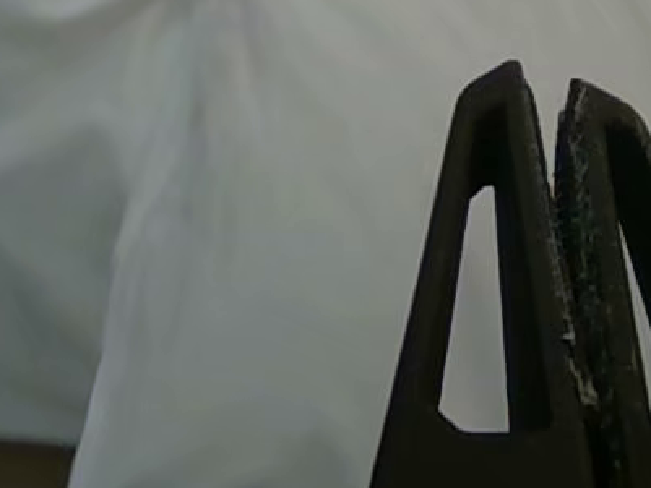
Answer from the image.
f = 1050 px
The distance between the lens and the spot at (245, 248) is 18 inches.
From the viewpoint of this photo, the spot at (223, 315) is 17 inches away.
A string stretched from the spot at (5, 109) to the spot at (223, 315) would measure 6 inches.
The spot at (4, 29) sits 20 inches from the camera.
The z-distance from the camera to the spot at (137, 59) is 20 inches.
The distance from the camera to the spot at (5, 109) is 20 inches.
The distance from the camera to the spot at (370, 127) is 17 inches.
